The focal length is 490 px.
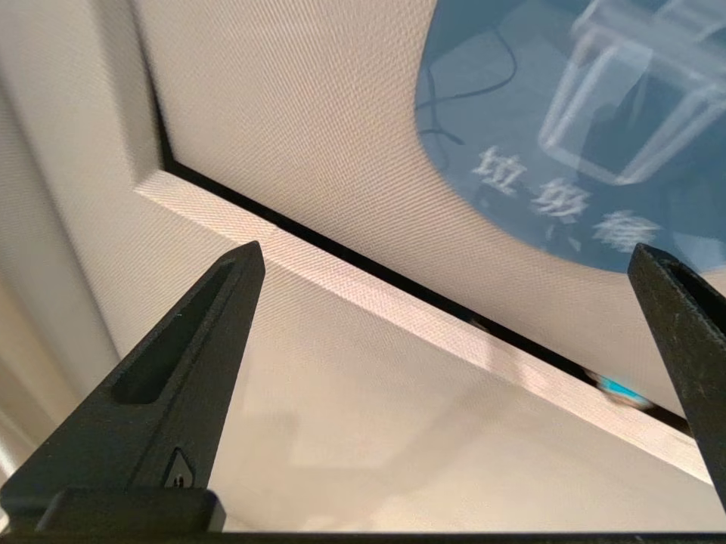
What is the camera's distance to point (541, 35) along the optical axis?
98 millimetres

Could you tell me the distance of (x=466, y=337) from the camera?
7.17 inches

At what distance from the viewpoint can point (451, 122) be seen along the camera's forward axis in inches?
4.84

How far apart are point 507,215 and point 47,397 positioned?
319 mm

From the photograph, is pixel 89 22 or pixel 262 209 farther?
pixel 262 209

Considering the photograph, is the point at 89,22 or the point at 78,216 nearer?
the point at 89,22

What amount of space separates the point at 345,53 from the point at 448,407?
14.4cm

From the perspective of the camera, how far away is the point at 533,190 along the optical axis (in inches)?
5.03

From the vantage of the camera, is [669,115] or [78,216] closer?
[669,115]

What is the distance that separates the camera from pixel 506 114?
0.377 feet

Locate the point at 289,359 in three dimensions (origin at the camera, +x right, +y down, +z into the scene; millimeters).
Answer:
(-33, 39, 227)

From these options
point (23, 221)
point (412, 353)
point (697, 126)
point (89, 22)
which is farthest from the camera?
point (23, 221)

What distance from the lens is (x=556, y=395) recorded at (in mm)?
178

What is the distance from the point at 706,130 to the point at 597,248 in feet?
0.139

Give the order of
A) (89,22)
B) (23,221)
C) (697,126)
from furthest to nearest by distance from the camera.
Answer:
(23,221), (89,22), (697,126)

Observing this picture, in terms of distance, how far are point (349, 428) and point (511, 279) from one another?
13.6 cm

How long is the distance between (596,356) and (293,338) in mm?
121

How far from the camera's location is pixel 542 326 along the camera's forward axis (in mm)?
168

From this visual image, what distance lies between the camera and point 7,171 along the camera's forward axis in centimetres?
20.9

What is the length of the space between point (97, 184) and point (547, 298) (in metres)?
0.171

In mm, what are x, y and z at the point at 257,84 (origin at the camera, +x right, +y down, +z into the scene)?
(-29, -52, 141)

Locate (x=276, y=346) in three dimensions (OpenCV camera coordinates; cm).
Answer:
(-3.8, 3.3, 22.4)

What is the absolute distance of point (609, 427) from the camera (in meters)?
0.177
